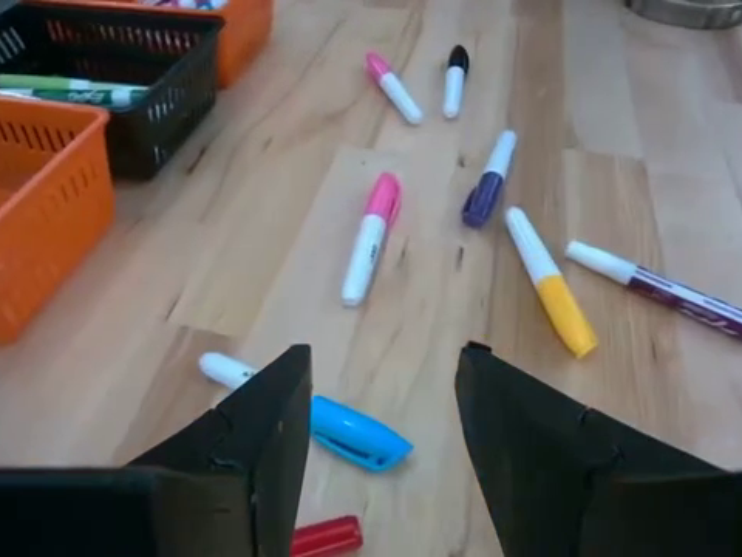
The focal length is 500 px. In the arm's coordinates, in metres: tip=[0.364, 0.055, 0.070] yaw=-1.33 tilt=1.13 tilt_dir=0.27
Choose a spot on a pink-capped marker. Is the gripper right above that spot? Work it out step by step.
Pink-capped marker: at (370, 237)
Going straight down, the gripper lands at: (390, 508)
Error right in the picture ≈ -0.002 m
Error up in the picture ≈ 0.118 m
Picture right, in the arm's axes = (cos(yaw), sin(yaw)) = (cos(-1.33), sin(-1.33)) = (0.238, -0.971)
Picture up, in the arm's axes = (-sin(yaw), cos(yaw)) = (0.971, 0.238)
Move = error right · picture right + error up · picture up = -0.002 · (0.238, -0.971) + 0.118 · (0.971, 0.238) = (0.114, 0.030) m
Target = tip + move = (0.364, 0.055) + (0.114, 0.030) = (0.478, 0.085) m
Length of the move = √(0.114² + 0.030²) = 0.118 m
Lined up (within 0.02 m)? 0.118 ≥ 0.02, so no
